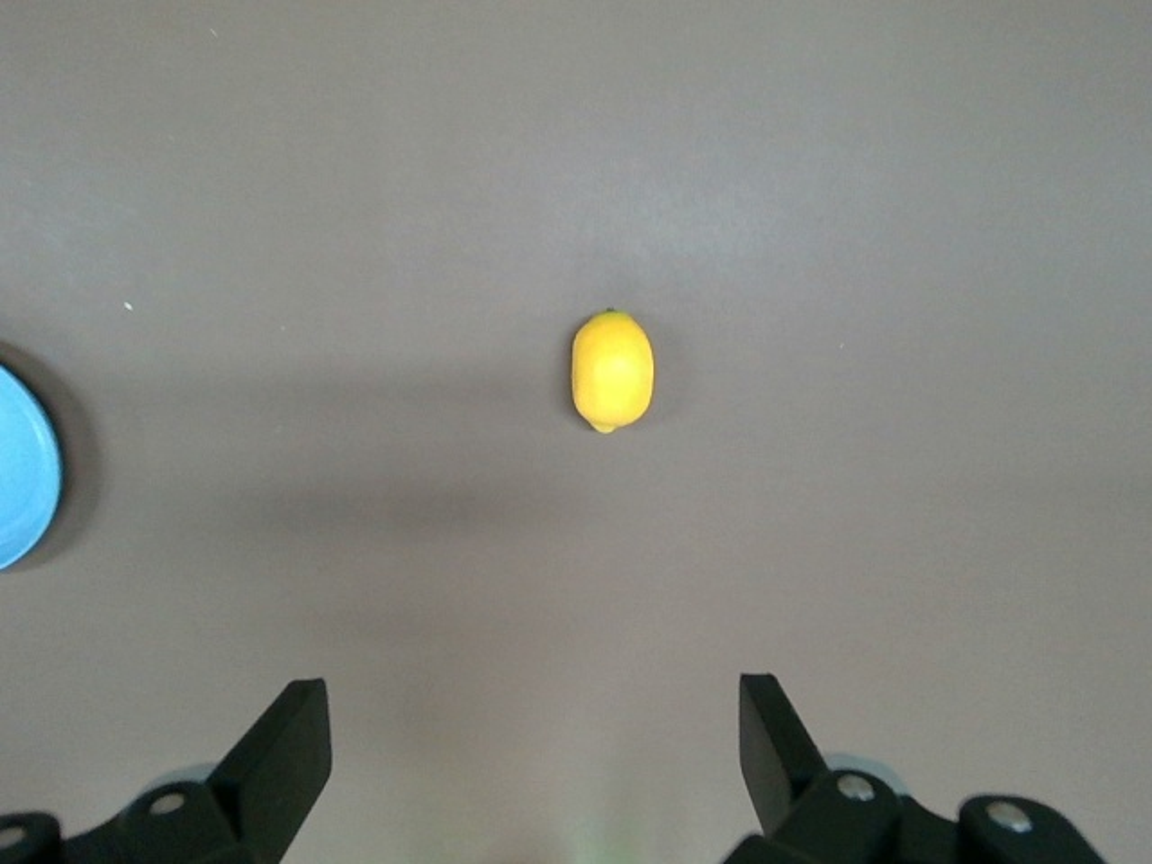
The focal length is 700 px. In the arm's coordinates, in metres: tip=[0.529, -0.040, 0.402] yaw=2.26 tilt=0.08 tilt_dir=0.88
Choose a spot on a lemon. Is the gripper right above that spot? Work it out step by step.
Lemon: pixel (612, 373)
Spot straight below the gripper: (554, 412)
Error right in the picture ~ 0.043 m
Error up in the picture ~ 0.036 m
Picture right, in the arm's axes = (cos(yaw), sin(yaw)) = (cos(2.26), sin(2.26)) = (-0.636, 0.772)
Picture up, in the arm's axes = (-sin(yaw), cos(yaw)) = (-0.772, -0.636)
Move = error right * picture right + error up * picture up = 0.043 * (-0.636, 0.772) + 0.036 * (-0.772, -0.636) = (-0.055, 0.010) m
Goal = tip + move = (0.529, -0.040) + (-0.055, 0.010) = (0.474, -0.030) m
Distance to move = sqrt((-0.055)**2 + 0.010**2) = 0.056 m
Lined up (within 0.02 m)? 0.056 >= 0.02, so no
